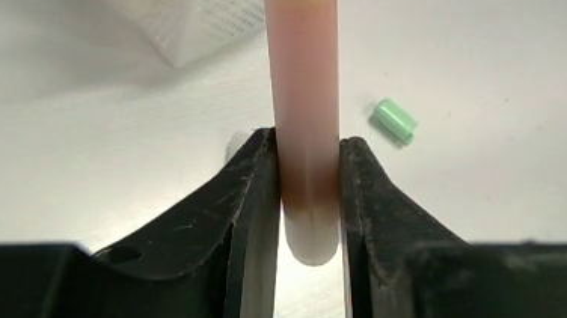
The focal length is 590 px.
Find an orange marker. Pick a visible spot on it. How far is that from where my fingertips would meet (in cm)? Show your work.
Where the fingertips would meet: at (311, 145), depth ≈ 14.9 cm
Orange marker: at (300, 12), depth ≈ 10.6 cm
Ahead = object depth - fingertip depth = 10.6 - 14.9 = -4.3 cm
Right of the fingertips ≈ 0.0 cm
Down from the fingertips ≈ -2.8 cm
Distance = √(ahead² + right² + down²) = √((-4.3)² + 0.0² + (-2.8)²) = 5.1 cm
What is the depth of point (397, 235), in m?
0.082
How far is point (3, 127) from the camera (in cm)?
42.6
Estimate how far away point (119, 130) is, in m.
0.455
